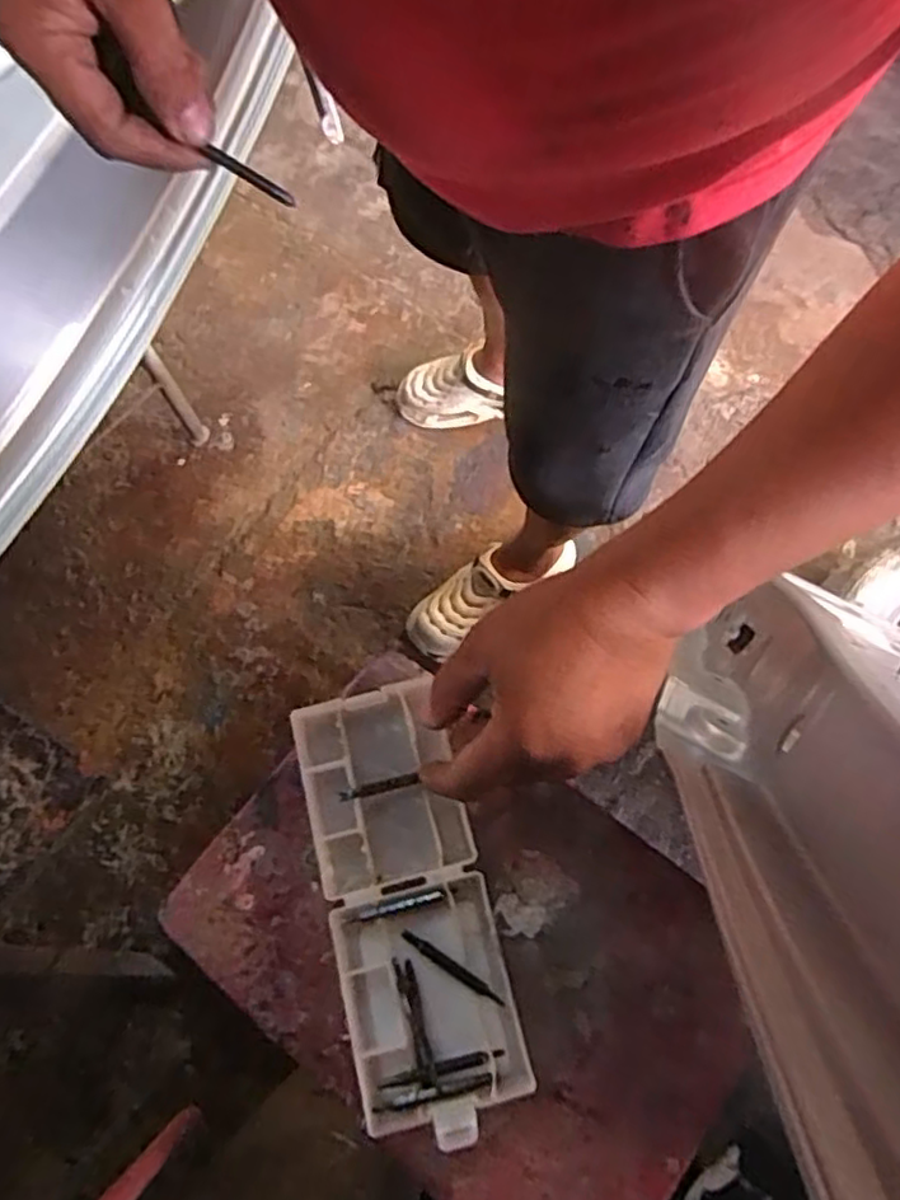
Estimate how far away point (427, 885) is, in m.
0.417
